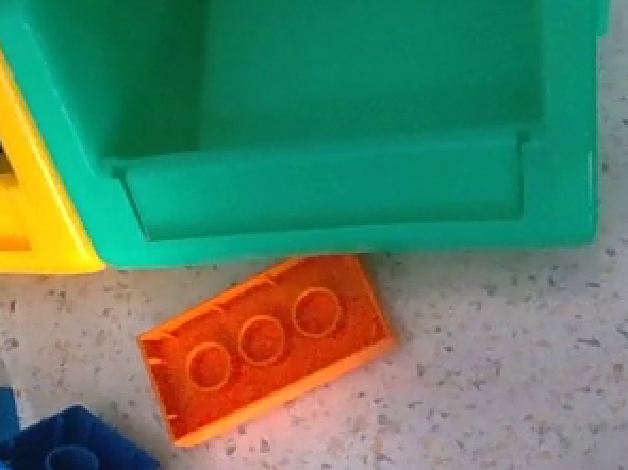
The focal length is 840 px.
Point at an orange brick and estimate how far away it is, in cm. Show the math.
Position in the image: (305, 320)
Edges: (158, 395), (372, 288)
Size in pixels = sqrt((372 - 158)^2 + (395 - 288)^2) = 239 px
Physical size ≈ 6.3 cm
Depth = focal length * physical size / size in pixels = 840 * 6.3 / 239 = 22.1 cm
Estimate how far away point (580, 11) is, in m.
0.148
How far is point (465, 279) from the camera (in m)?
0.214
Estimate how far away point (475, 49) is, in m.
0.221
